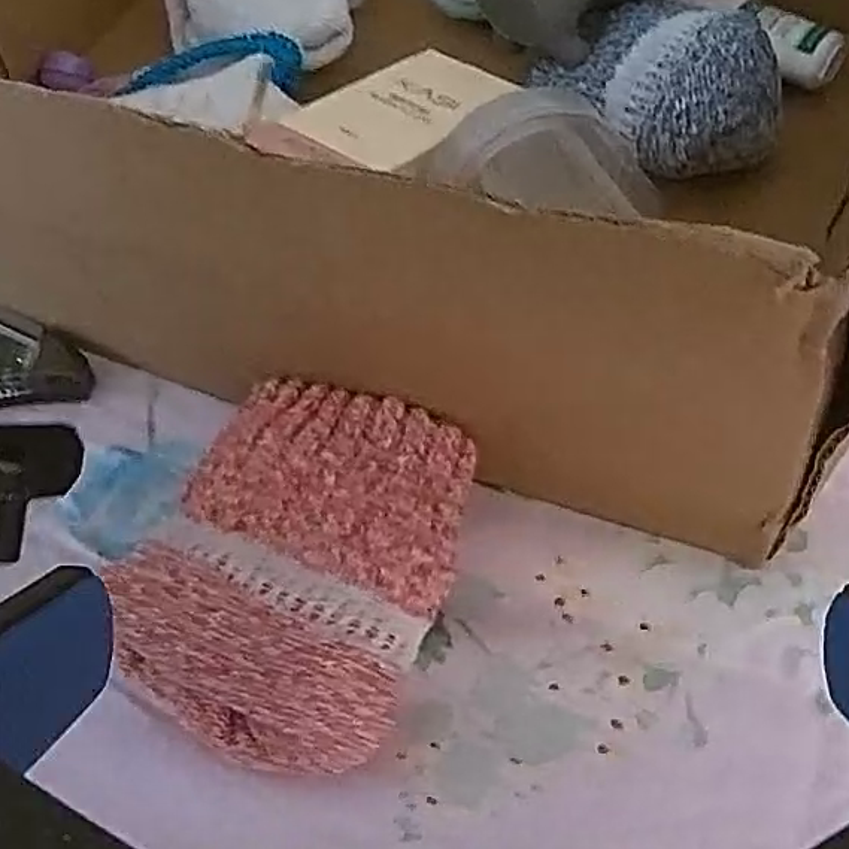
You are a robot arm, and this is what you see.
Where would the cardboard box near column 679, row 372 land, bottom or top, once the image is given a quarter-turn counterclockwise? Return JSON.

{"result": "top"}

If the cardboard box near column 679, row 372 were laid flat and centered on top of the pink knitted sock near column 273, row 613, would it overhang the edges? Return JSON.

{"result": "yes"}

